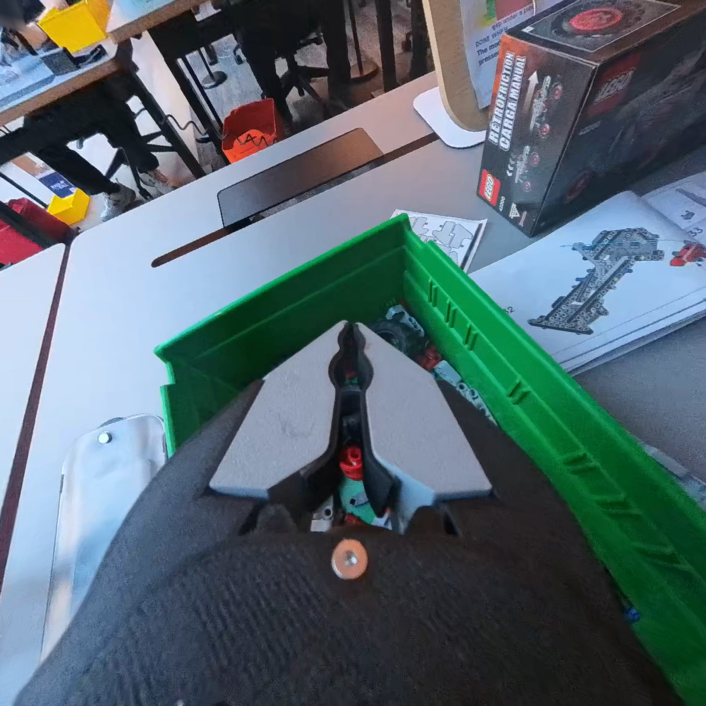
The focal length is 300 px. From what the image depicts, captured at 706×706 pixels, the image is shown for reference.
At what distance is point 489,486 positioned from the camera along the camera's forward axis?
6.5 centimetres

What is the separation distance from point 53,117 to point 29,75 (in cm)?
22.3

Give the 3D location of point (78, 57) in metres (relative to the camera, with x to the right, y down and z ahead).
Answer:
(-1.026, -1.103, 1.106)

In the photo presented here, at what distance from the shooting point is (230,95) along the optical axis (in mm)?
2467

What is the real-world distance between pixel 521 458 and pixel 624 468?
107 mm

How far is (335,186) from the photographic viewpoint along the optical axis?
419 millimetres

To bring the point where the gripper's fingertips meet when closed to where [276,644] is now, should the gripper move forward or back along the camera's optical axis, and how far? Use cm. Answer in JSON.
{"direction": "back", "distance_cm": 11.1}

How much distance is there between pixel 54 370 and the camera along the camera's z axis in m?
0.379

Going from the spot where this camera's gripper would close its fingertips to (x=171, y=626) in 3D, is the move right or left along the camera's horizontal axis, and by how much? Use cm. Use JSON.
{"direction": "left", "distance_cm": 2.6}

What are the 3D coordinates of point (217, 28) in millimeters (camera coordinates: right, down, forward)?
(-535, -1279, 1166)

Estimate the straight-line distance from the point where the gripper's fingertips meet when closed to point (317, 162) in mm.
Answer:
416

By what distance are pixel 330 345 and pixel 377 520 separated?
0.554 feet

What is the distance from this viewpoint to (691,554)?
121 millimetres

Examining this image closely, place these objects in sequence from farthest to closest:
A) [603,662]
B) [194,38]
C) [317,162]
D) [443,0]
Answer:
[194,38], [317,162], [443,0], [603,662]

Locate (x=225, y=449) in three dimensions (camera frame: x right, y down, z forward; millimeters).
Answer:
(-31, 24, 73)

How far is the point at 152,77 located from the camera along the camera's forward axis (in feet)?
10.064

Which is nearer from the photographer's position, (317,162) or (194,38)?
(317,162)

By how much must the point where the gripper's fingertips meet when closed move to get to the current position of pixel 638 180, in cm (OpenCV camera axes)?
(29.9, -16.5, 15.8)

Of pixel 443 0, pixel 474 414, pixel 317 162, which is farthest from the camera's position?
pixel 317 162

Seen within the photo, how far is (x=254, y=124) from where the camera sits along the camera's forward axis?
5.677ft

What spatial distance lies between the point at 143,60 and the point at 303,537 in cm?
520.4

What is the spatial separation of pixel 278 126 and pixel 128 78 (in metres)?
0.652

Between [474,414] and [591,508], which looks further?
[591,508]

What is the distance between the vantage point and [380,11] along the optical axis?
141.1cm

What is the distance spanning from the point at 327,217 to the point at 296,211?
51 millimetres

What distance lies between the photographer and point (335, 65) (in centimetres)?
171.5

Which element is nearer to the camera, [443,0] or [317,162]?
[443,0]
